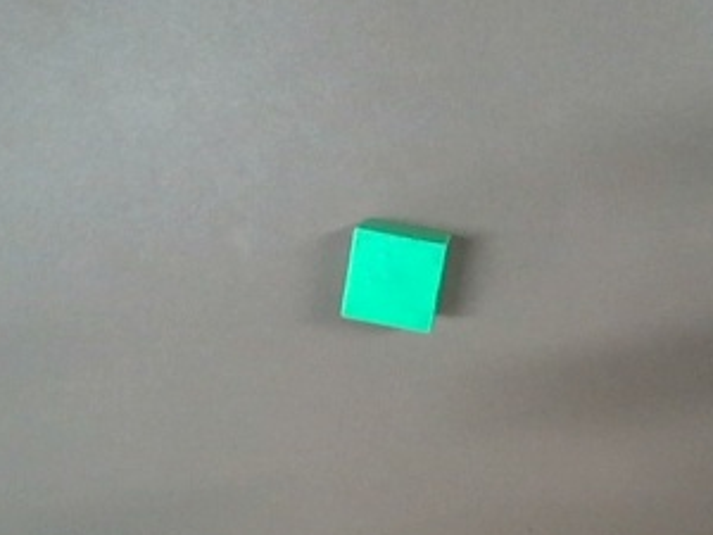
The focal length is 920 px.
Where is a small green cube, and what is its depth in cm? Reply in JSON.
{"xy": [395, 279], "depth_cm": 36.1}
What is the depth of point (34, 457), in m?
0.41
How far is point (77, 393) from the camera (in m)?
0.40
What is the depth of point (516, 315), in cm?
38.0
